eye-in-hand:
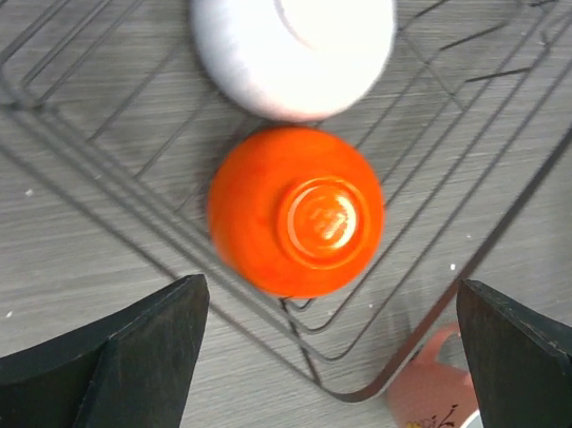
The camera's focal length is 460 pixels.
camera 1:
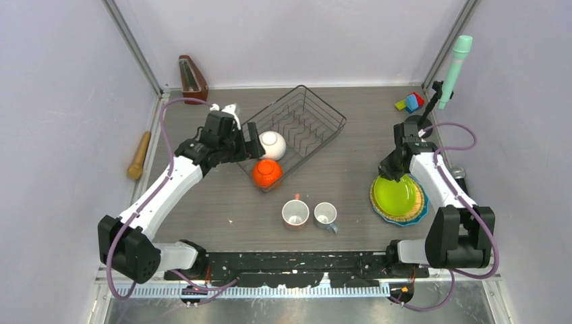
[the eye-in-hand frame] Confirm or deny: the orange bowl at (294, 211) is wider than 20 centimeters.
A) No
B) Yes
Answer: A) No
